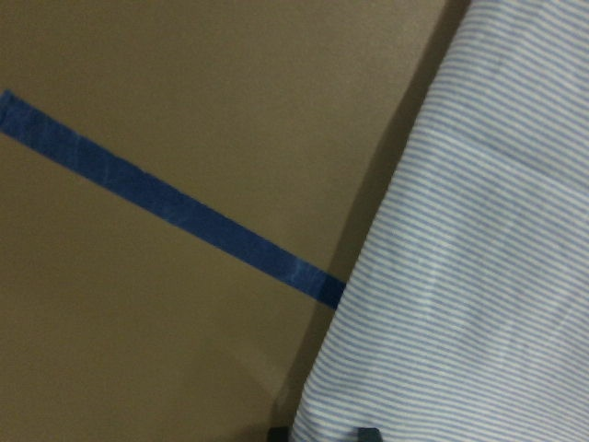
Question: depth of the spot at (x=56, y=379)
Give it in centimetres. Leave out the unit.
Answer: 12.8

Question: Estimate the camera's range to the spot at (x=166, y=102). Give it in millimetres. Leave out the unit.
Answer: 121

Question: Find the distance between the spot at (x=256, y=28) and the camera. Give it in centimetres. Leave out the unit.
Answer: 12.4

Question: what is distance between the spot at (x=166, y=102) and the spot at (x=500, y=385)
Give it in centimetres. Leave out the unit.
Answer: 15.8

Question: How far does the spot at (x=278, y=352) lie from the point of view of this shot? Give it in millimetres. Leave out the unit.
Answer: 148

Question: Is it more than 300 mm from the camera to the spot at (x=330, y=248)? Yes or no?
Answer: No

